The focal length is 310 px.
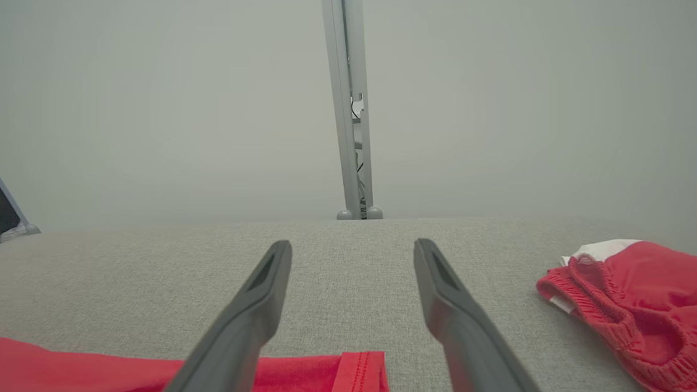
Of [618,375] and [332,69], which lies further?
[332,69]

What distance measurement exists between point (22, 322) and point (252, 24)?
59.0cm

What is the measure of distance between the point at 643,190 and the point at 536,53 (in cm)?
39.4

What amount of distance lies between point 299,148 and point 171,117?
302 millimetres

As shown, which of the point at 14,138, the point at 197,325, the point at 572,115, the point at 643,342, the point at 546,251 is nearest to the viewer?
the point at 643,342

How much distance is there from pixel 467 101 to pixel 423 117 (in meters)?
0.09

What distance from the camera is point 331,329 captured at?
0.810ft

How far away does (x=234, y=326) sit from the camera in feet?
0.23

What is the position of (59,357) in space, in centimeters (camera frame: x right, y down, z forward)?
(-23.3, 12.9, 22.6)

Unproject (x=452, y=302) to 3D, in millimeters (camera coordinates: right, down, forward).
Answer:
(27, 28, 78)

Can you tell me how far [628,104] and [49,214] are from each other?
1469 mm

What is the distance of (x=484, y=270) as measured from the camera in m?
0.30

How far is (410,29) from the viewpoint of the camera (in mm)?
597

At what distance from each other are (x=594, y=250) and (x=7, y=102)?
120.1cm

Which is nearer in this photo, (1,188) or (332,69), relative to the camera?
(332,69)

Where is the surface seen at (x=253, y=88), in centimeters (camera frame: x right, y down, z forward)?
(-20.4, -22.7, 66.8)

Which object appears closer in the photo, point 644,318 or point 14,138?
point 644,318

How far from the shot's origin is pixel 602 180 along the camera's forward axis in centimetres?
65.6

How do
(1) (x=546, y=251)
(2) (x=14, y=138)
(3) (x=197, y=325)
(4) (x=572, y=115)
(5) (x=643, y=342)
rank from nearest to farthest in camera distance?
(5) (x=643, y=342), (3) (x=197, y=325), (1) (x=546, y=251), (4) (x=572, y=115), (2) (x=14, y=138)

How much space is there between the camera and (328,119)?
2.221 ft

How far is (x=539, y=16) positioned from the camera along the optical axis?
56.0 centimetres

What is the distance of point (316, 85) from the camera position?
653mm

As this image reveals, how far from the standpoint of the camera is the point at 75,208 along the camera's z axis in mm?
845
